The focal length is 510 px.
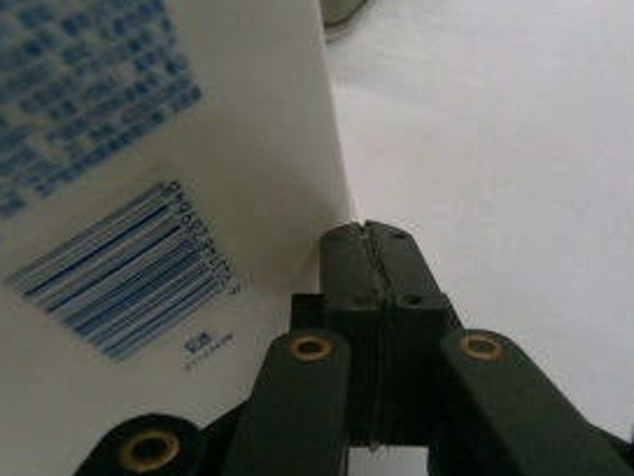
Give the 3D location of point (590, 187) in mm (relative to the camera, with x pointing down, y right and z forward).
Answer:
(-14, 77, 142)

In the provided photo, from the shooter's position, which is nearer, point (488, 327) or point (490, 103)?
point (488, 327)

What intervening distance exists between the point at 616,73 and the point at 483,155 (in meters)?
0.056

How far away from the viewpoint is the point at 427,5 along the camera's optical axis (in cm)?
19.1

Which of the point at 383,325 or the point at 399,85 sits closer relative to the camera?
the point at 383,325

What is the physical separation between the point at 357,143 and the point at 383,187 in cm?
1.9

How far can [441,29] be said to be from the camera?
18.4 centimetres

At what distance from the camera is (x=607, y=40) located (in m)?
0.171

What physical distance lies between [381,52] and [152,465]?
161mm

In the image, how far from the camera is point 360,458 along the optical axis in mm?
114

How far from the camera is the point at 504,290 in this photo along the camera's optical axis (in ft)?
0.427

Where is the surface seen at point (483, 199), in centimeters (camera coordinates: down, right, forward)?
(-1.1, 4.8, 14.5)

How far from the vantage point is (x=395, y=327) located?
76 mm

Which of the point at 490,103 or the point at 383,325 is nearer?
the point at 383,325

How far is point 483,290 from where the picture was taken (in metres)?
0.131

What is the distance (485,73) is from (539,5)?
0.041 metres

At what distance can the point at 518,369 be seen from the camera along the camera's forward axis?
0.215 feet

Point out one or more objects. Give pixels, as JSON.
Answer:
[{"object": "white bottle", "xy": [59, 190]}]
